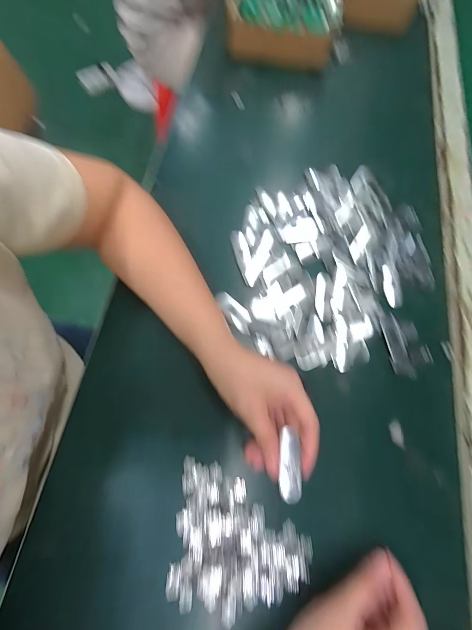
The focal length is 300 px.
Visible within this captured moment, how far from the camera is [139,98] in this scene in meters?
1.385

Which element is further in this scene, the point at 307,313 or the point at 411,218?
the point at 411,218

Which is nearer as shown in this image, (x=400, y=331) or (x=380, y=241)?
(x=400, y=331)

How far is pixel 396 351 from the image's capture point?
0.333 meters

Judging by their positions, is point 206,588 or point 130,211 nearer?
point 206,588

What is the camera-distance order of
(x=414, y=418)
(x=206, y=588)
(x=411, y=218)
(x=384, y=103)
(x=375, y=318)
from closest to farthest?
(x=206, y=588), (x=414, y=418), (x=375, y=318), (x=411, y=218), (x=384, y=103)

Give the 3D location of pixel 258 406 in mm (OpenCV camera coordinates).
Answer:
(20, 81, 262)

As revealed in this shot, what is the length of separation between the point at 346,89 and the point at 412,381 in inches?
24.29

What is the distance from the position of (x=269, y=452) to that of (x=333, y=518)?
10.7 cm

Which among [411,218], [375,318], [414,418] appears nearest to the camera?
[414,418]

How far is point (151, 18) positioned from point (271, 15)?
0.441 metres

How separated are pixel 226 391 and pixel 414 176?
2.361ft

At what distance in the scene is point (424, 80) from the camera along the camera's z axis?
56.9 cm

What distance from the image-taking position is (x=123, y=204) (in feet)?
1.037

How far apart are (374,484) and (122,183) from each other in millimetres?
405

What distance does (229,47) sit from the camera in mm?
498

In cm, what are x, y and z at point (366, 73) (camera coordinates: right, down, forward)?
(25.9, -47.8, 58.7)

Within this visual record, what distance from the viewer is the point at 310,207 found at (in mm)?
395

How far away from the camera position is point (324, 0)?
45.0 centimetres

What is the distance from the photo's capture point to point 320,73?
50.7 cm

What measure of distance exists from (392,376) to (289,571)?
0.210 m

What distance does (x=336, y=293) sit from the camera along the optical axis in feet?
1.153

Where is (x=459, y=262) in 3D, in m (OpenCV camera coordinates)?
(0.284, -0.067, 0.377)
